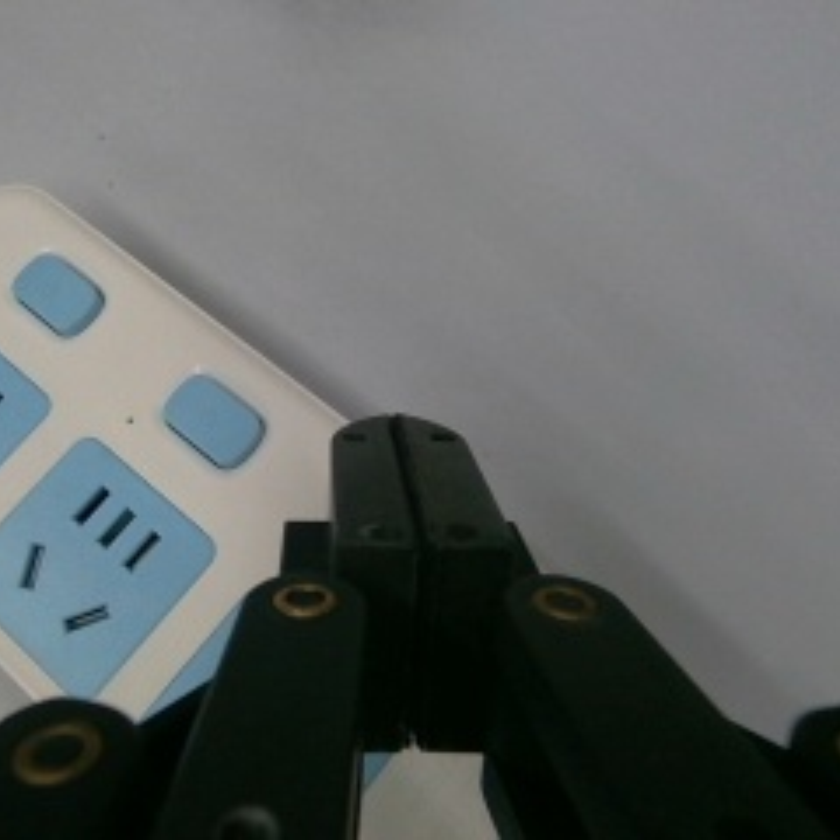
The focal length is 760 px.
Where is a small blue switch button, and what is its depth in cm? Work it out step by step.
Location: (208, 414)
Opposite edges: (193, 446), (235, 395)
Span in the image = √((235 - 193)² + (446 - 395)²) = 66 px
True span ≈ 1.2 cm
Depth = focal length × true span / span in the image = 760 × 1.2 / 66 = 13.8 cm
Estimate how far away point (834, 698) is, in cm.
13.7
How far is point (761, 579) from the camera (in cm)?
14.4
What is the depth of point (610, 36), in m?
0.187
